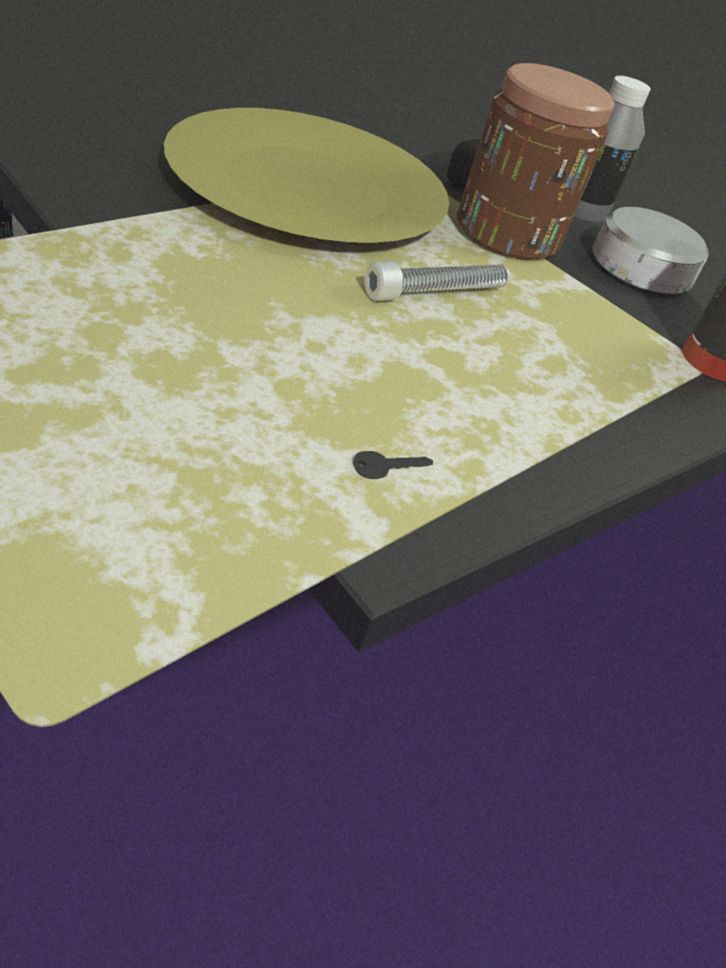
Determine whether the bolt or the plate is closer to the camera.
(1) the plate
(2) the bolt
2
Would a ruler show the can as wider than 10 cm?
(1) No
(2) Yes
1
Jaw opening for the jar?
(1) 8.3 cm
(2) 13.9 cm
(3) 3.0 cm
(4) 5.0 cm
1
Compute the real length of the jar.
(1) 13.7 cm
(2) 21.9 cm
1
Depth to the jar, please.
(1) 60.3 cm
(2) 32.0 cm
1
